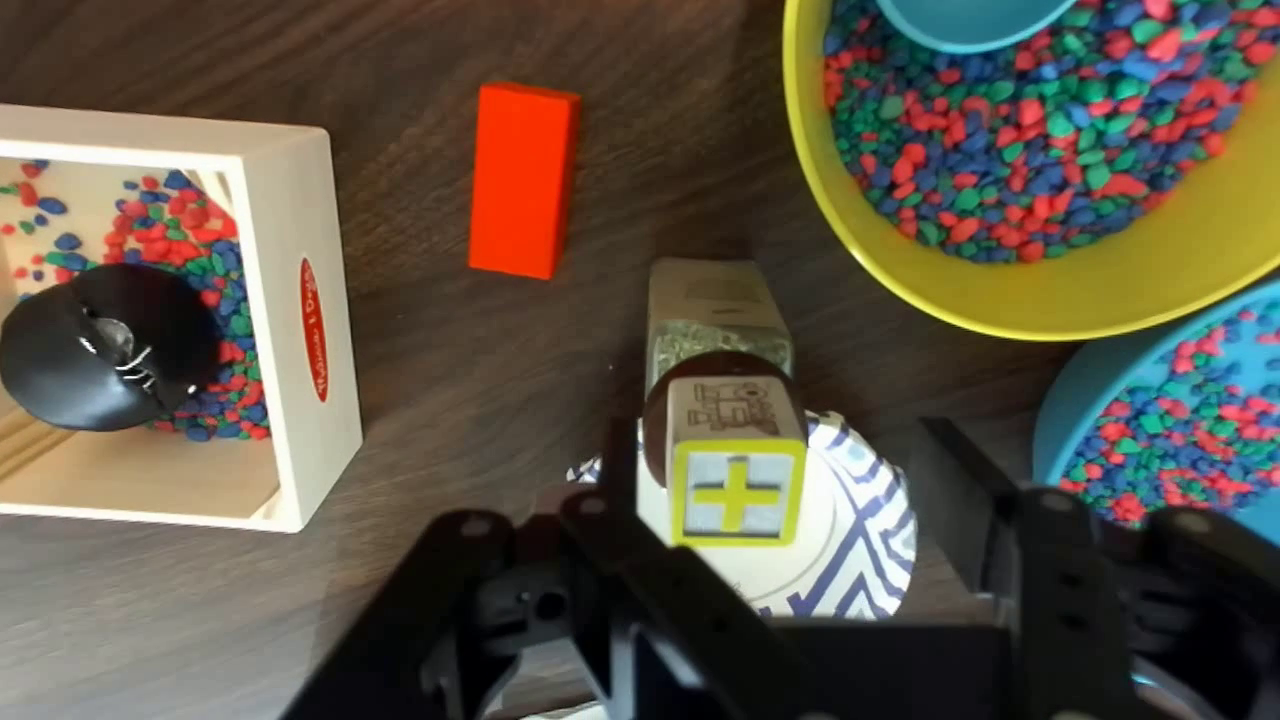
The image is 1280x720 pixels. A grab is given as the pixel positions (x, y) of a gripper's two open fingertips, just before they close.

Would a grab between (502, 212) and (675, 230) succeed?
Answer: No

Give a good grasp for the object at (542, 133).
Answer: [[455, 162], [600, 186]]

